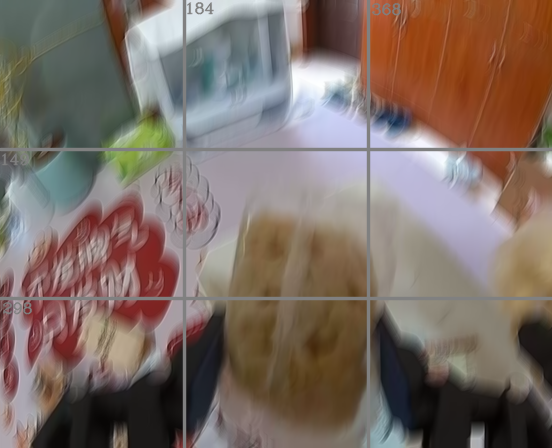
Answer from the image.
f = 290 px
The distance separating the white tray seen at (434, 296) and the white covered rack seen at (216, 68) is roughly 49.0 cm.
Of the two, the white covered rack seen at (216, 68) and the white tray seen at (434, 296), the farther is the white covered rack.
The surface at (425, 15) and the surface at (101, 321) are 202.4 cm apart.
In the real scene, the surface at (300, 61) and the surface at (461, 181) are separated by 221.7 cm, point to point.
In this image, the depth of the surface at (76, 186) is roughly 50.9 cm.
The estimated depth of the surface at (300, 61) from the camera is 280.3 cm.
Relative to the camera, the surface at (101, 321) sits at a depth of 33.4 cm.
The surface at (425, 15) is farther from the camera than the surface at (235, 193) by 77.6 cm.
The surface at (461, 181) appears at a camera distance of 139.3 cm.
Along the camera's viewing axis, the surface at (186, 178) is 51.8 cm out.
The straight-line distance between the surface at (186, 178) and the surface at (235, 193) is 11.0 cm.
